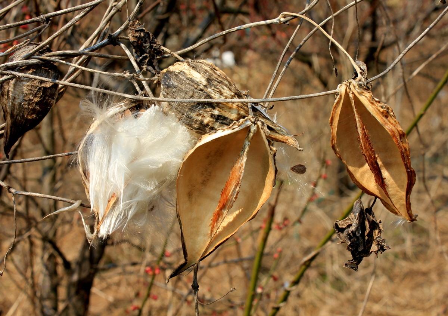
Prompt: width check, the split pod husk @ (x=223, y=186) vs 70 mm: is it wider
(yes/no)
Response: no

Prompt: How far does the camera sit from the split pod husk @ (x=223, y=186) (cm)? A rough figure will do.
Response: about 21 cm

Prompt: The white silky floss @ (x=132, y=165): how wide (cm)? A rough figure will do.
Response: about 5 cm

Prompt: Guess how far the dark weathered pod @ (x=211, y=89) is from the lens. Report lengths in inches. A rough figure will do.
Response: about 8 in

